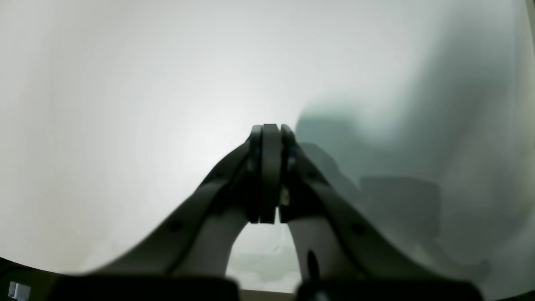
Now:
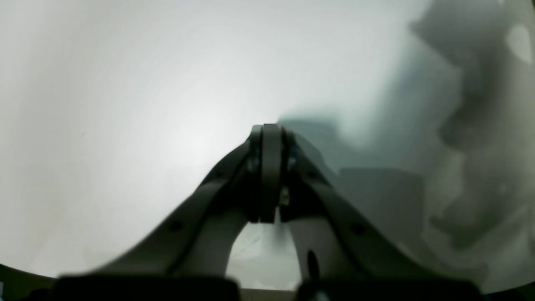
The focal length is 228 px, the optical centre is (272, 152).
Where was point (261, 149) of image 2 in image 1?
on the gripper
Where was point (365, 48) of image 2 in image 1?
[360, 96]
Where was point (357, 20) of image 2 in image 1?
[354, 74]
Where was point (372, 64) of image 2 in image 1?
[367, 109]
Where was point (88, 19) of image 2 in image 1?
[137, 71]
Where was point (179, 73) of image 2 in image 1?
[208, 115]
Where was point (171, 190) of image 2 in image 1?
hidden
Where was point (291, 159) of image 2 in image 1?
on the gripper
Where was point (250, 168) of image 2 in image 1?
on the gripper
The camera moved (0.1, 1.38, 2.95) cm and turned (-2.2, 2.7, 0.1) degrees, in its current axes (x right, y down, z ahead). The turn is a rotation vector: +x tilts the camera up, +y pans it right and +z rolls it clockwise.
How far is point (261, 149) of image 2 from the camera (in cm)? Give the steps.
In image 1: it moves with the camera, so can't triangulate
Estimated depth ~ 10.0 cm
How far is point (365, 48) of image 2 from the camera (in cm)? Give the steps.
In image 1: (360, 96)
Lens distortion: small
Corrected for the turn = (360, 96) rotated by (2.2, -2.7, -0.1) degrees = (349, 88)
Parallax in y = 88 - 48 = 40 px
Pixels from centre = 88 - 152 = -64 px
Depth = (focal length * move down - pixels from centre * move ahead) / parallax = (228 * 1.38 - (-64) * 2.95) / 40 = (314.64 - (-188.8)) / 40 = 503.44 / 40 = 12.6 cm
